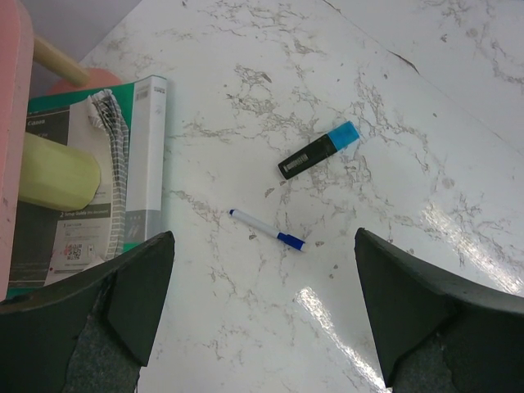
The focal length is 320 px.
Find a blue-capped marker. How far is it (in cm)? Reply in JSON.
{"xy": [333, 141], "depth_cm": 39.4}
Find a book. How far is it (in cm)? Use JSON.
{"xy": [57, 243], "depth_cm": 41.9}
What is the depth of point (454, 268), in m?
0.355
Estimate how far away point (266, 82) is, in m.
0.447
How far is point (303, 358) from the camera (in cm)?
37.5
